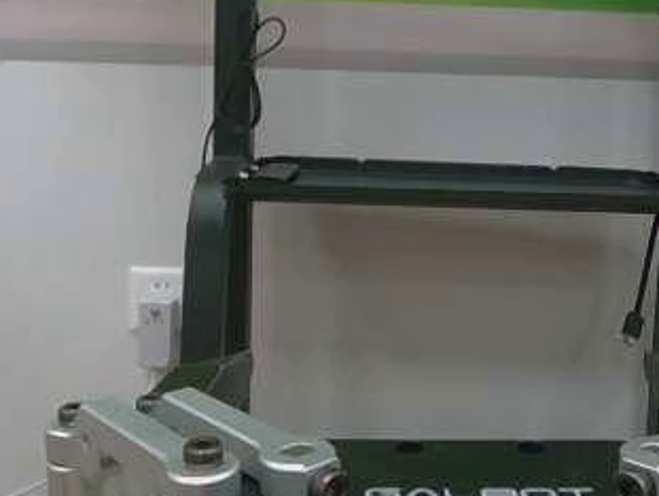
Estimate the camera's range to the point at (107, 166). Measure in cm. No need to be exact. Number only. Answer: 106
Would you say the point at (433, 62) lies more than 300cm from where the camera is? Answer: No.
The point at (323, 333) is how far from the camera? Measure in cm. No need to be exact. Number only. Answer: 110
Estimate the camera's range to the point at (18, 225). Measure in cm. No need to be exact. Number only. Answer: 108
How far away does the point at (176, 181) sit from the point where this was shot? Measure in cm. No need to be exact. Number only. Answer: 106
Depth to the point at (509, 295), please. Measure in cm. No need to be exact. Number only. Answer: 108
